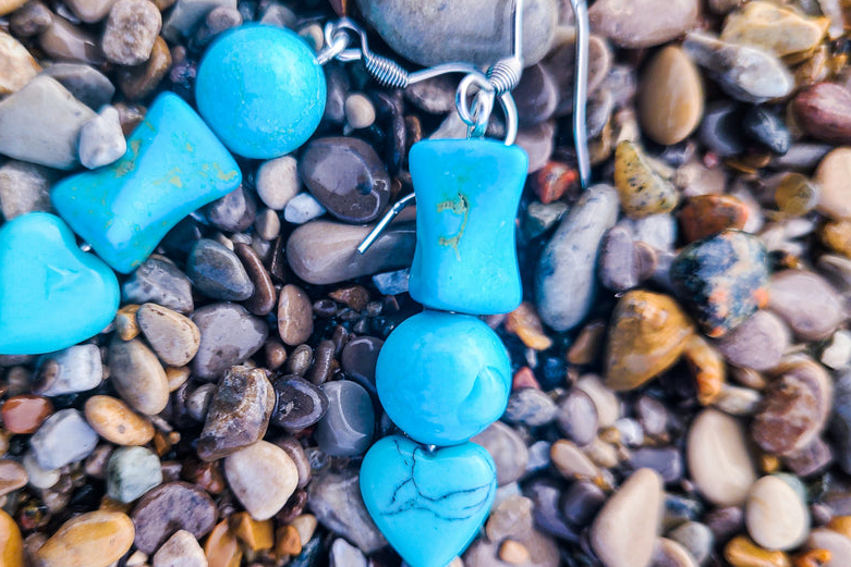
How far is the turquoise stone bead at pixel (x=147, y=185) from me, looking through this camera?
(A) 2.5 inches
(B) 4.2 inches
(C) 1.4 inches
(A)
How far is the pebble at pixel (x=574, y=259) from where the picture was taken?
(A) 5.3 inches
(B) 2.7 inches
(B)
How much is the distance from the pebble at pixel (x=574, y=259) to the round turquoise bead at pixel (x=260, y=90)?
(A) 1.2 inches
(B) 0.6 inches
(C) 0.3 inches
(A)
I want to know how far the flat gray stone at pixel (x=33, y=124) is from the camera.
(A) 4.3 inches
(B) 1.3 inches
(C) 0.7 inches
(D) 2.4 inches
(D)
